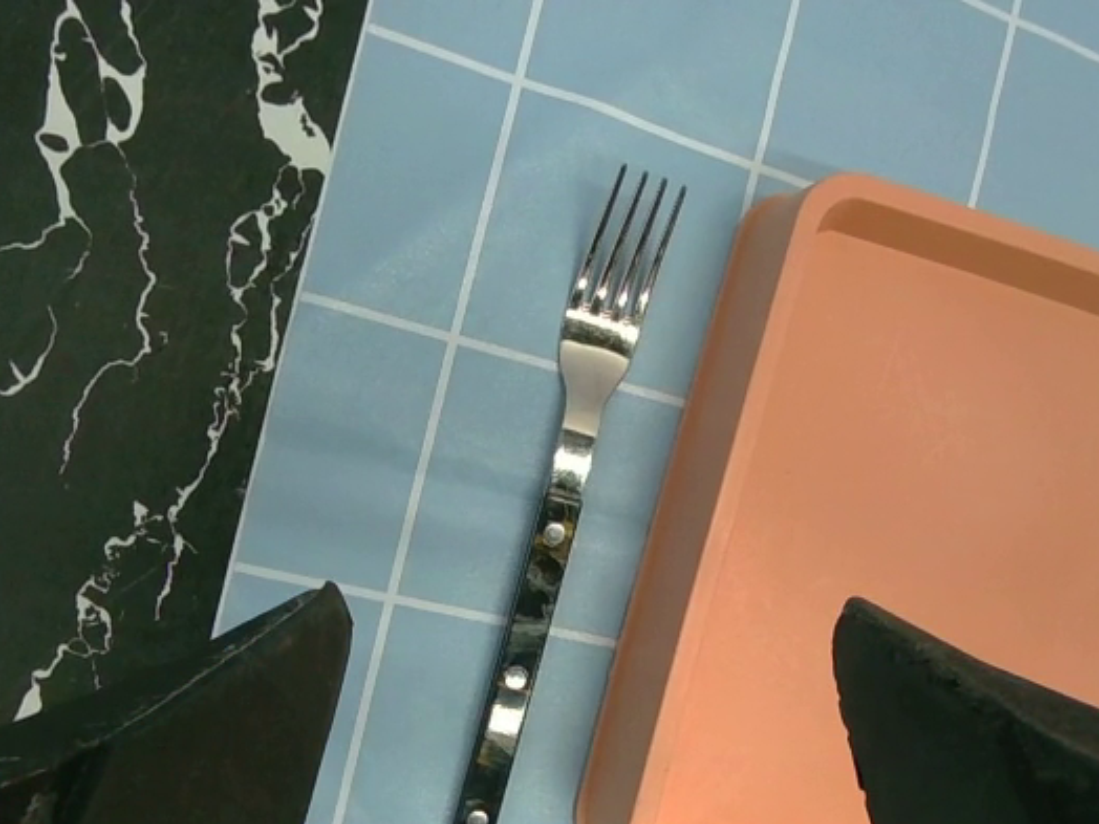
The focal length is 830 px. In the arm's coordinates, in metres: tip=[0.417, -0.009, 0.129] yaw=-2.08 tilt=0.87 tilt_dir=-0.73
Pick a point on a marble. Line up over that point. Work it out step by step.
Marble: pixel (133, 179)
Where the gripper would land: (503, 558)
Offset right in the image ≈ -0.104 m
Offset up in the image ≈ 0.109 m
Image right, in the arm's axes = (cos(yaw), sin(yaw)) = (cos(-2.08), sin(-2.08)) = (-0.487, -0.873)
Image up, in the arm's axes = (-sin(yaw), cos(yaw)) = (0.873, -0.487)
Move = offset right × image right + offset up × image up = -0.104 × (-0.487, -0.873) + 0.109 × (0.873, -0.487) = (0.146, 0.038) m
Target = tip + move = (0.417, -0.009) + (0.146, 0.038) = (0.563, 0.029) m
Length of the move = √(0.146² + 0.038²) = 0.151 m
Lined up already (within 0.02 m)? 0.151 ≥ 0.02, so no
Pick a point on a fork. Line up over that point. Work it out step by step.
Fork: pixel (607, 302)
Where the gripper would land: (503, 558)
Offset right in the image ≈ 0.032 m
Offset up in the image ≈ 0.081 m
Image right, in the arm's axes = (cos(yaw), sin(yaw)) = (cos(-2.08), sin(-2.08)) = (-0.487, -0.873)
Image up, in the arm's axes = (-sin(yaw), cos(yaw)) = (0.873, -0.487)
Move = offset right × image right + offset up × image up = 0.032 × (-0.487, -0.873) + 0.081 × (0.873, -0.487) = (0.055, -0.067) m
Target = tip + move = (0.417, -0.009) + (0.055, -0.067) = (0.472, -0.076) m
Length of the move = √(0.055² + (-0.067)²) = 0.087 m
Lined up already (within 0.02 m)? 0.087 ≥ 0.02, so no
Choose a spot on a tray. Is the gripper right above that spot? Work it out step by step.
Tray: pixel (967, 420)
Where the gripper would land: (503, 558)
Offset right in the image ≈ 0.154 m
Offset up in the image ≈ 0.046 m
Image right, in the arm's axes = (cos(yaw), sin(yaw)) = (cos(-2.08), sin(-2.08)) = (-0.487, -0.873)
Image up, in the arm's axes = (-sin(yaw), cos(yaw)) = (0.873, -0.487)
Move = offset right × image right + offset up × image up = 0.154 × (-0.487, -0.873) + 0.046 × (0.873, -0.487) = (-0.035, -0.157) m
Target = tip + move = (0.417, -0.009) + (-0.035, -0.157) = (0.382, -0.166) m
Length of the move = √((-0.035)² + (-0.157)²) = 0.161 m
Lined up (within 0.02 m)? 0.161 ≥ 0.02, so no
